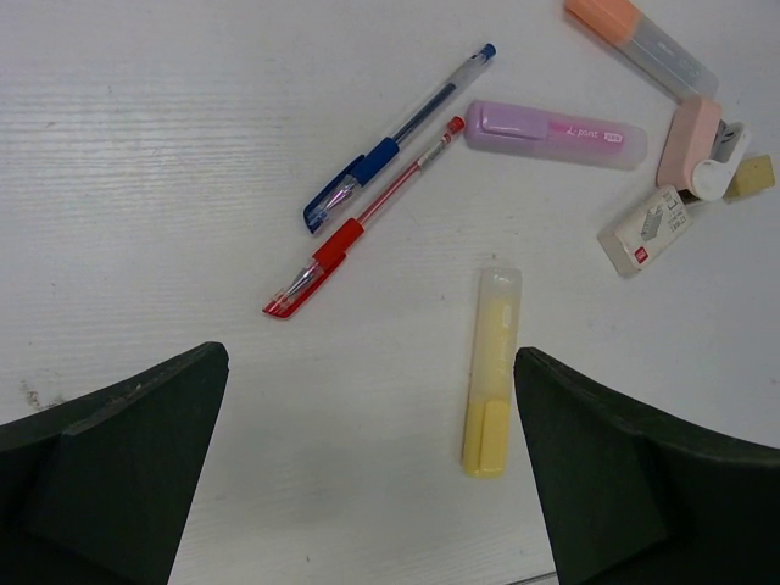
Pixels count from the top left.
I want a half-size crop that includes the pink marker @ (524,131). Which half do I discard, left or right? Left
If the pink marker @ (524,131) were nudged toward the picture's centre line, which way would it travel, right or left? Left
